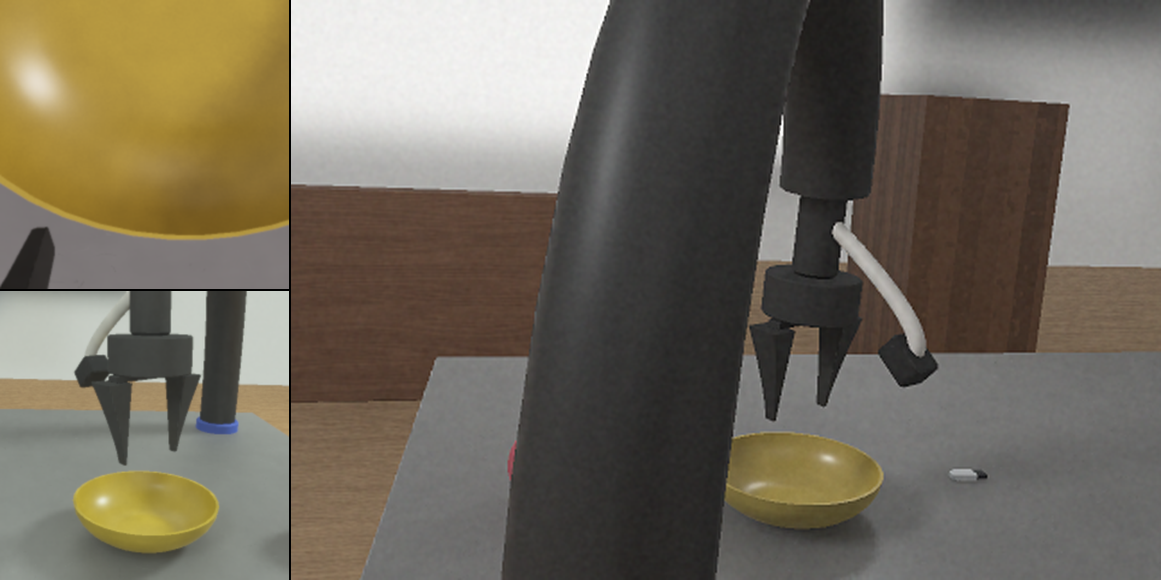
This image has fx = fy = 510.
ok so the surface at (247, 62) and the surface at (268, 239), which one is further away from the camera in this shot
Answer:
surface at (268, 239)
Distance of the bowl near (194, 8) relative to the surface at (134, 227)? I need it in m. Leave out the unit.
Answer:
0.086
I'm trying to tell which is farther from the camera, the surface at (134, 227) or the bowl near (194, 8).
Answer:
surface at (134, 227)
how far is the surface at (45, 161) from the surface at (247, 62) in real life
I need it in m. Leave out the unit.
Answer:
0.083
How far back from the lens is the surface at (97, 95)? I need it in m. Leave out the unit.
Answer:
0.197
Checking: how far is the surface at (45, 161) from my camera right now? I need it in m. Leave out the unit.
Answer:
0.194
